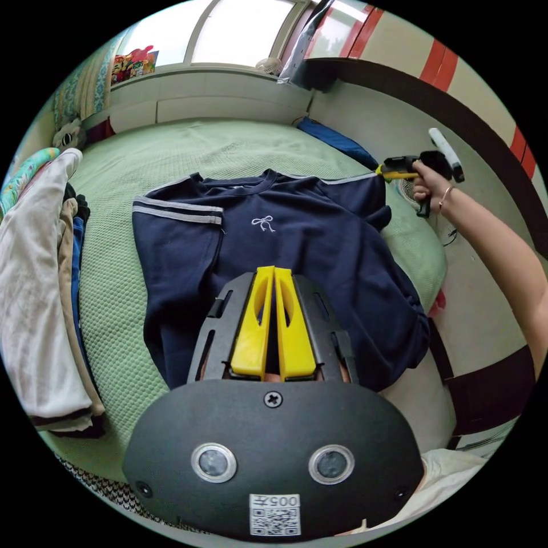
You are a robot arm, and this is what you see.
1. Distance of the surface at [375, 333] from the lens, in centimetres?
About 24 cm
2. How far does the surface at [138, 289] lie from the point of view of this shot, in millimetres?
About 185 mm
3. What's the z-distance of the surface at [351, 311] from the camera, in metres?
About 0.23 m
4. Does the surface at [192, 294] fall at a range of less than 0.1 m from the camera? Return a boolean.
False
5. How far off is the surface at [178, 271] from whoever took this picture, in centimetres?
About 20 cm
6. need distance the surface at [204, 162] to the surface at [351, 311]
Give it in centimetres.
About 55 cm
